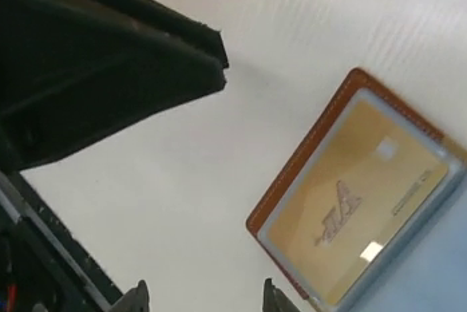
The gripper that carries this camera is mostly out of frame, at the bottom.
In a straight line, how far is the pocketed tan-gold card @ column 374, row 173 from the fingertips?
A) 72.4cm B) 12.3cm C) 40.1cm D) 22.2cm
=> B
